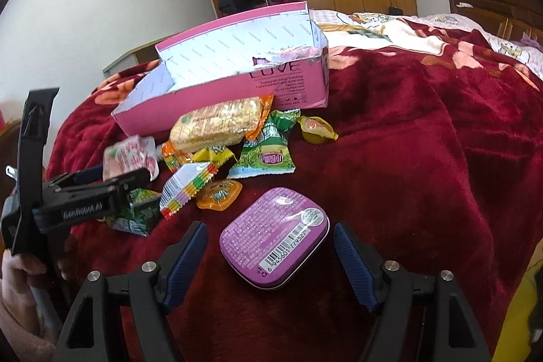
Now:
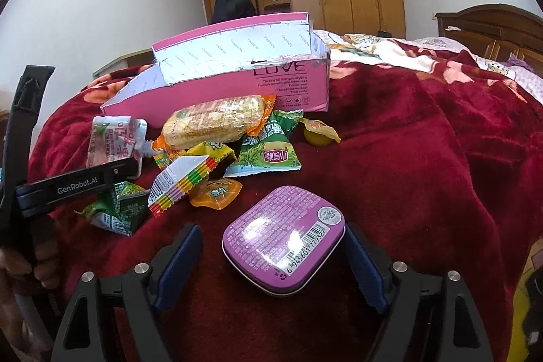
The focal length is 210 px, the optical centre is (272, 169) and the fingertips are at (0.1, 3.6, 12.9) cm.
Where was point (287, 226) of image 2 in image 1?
[272, 228]
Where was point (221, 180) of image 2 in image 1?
[224, 182]
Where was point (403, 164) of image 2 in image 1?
[396, 165]
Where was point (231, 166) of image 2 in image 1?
[233, 168]
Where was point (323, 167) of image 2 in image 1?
[316, 167]
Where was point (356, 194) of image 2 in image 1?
[347, 193]
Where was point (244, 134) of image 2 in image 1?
[243, 138]
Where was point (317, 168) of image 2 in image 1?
[310, 169]
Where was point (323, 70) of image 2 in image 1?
[319, 68]
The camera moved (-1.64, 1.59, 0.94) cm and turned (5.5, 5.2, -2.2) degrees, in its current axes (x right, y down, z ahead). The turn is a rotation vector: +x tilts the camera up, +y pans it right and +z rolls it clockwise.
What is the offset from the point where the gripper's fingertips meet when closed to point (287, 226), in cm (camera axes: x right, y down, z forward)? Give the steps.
In image 1: (272, 228)
Lens distortion: small
Without the rotation = (272, 228) rotated by (-5.5, -5.2, 2.2) degrees = (250, 250)
Shift in x = 250 - 287 = -37 px
Pixels from centre = 250 - 272 = -22 px
Depth = (focal length * move right - pixels from centre * move ahead) / shift = (210 * (-1.64) - (-22) * 0.94) / (-37) = (-344.4 - (-20.68)) / (-37) = -323.72 / (-37) = 8.7 cm
Right of the camera = (x - centre x) * depth / focal length = (287 - 272) * 8.7 / 210 = 0.6 cm
Down from the camera = (y - centre y) * depth / focal length = (226 - 169) * 8.7 / 210 = 2.4 cm
Offset = (right, down, depth) - fingertips = (0.6, 2.4, 8.7) - (0.1, 3.6, 12.9) = (0.5, -1.2, -4.2) cm
If I closed now, would that point be between the fingertips? no
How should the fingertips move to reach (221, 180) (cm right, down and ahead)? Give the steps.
In image 1: (224, 182)
Lens distortion: small
Without the rotation = (224, 182) rotated by (-5.5, -5.2, 2.2) degrees = (202, 201)
Shift in y = 201 - 180 = 21 px
Pixels from centre = 201 - 169 = 32 px
Depth = (focal length * move down - pixels from centre * move ahead) / shift = (210 * 1.59 - 32 * 0.94) / 21 = (333.9 - 30.08) / 21 = 303.82 / 21 = 14.5 cm
Right of the camera = (x - centre x) * depth / focal length = (221 - 272) * 14.5 / 210 = -3.5 cm
Down from the camera = (y - centre y) * depth / focal length = (180 - 169) * 14.5 / 210 = 0.8 cm
Offset = (right, down, depth) - fingertips = (-3.5, 0.8, 14.5) - (0.1, 3.6, 12.9) = (-3.6, -2.8, 1.6) cm
If I closed now, would that point be between the fingertips? no
